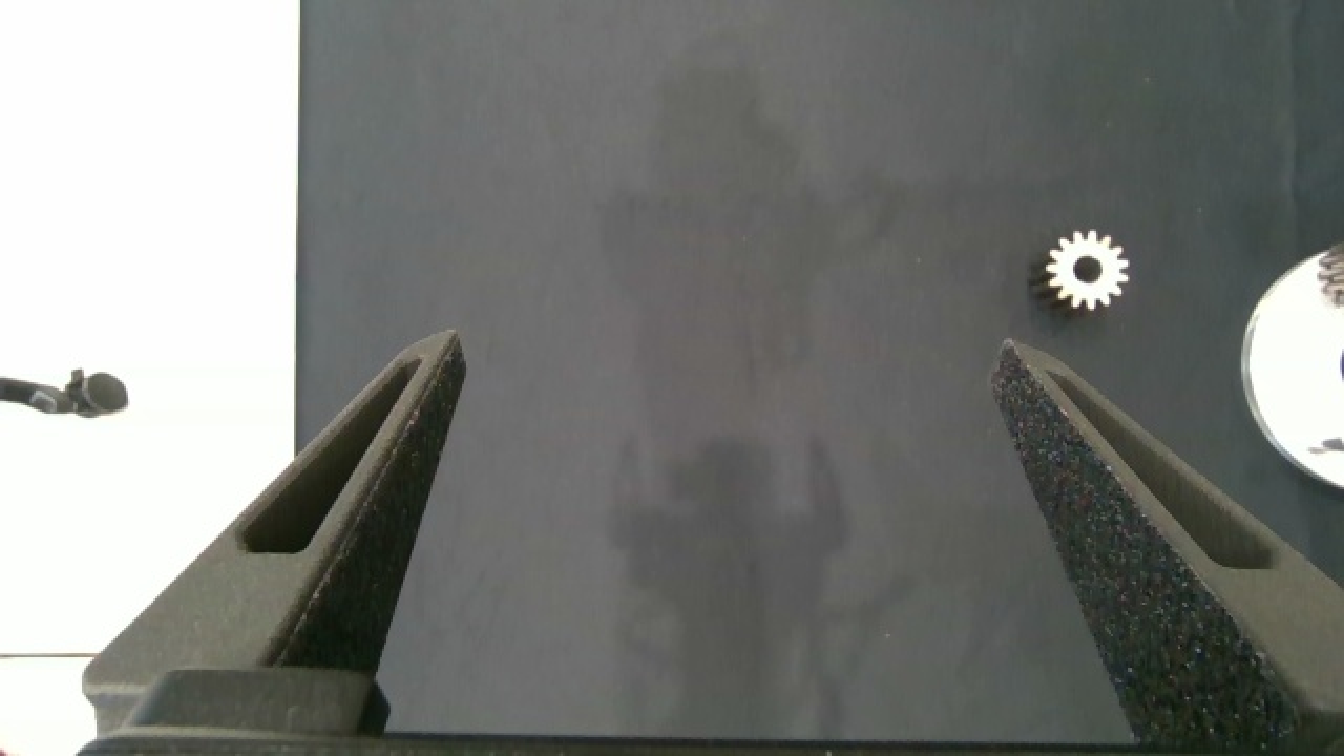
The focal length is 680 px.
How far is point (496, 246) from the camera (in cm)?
42.1
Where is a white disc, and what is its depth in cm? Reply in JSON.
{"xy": [1294, 332], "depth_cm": 36.6}
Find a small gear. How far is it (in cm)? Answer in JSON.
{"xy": [1088, 263], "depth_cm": 36.9}
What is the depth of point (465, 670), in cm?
40.7
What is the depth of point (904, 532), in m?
0.387
